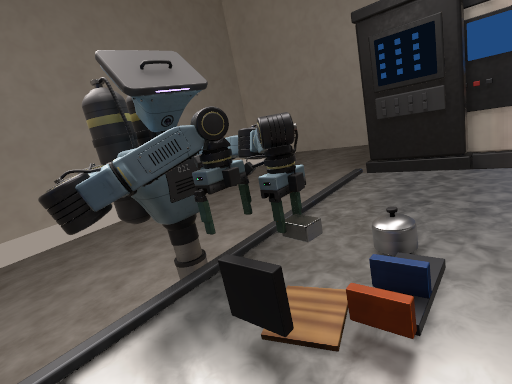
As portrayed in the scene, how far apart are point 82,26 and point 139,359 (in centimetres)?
816.6

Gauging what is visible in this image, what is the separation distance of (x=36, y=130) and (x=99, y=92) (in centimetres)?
651.7

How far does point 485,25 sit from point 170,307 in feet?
15.590

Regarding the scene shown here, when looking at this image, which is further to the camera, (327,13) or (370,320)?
(327,13)

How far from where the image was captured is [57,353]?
2070 millimetres

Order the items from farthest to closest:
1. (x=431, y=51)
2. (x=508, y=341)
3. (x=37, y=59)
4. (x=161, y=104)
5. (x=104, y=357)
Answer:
1. (x=37, y=59)
2. (x=431, y=51)
3. (x=161, y=104)
4. (x=104, y=357)
5. (x=508, y=341)

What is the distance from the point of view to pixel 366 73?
14.619ft

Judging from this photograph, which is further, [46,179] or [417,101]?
[46,179]

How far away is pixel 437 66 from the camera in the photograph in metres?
3.842

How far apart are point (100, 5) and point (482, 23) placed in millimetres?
7616

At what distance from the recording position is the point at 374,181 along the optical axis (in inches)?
62.11

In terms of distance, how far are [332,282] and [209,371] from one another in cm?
36.7

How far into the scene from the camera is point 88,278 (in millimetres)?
3215

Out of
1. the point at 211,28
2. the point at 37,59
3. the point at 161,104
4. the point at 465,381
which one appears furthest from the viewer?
the point at 211,28

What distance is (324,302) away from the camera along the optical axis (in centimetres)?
67.3

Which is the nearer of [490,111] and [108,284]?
[108,284]

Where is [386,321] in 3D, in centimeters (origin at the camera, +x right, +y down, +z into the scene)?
(23.5, 23.3, 53.1)

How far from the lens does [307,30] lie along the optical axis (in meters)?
8.221

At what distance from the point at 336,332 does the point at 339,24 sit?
28.438 feet

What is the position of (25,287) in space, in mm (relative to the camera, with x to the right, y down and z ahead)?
(-2601, 1078, 3330)

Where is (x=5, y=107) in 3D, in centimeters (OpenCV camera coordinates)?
(-482.4, -162.7, 568.2)

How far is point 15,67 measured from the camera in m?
5.790

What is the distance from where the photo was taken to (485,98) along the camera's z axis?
383.5cm
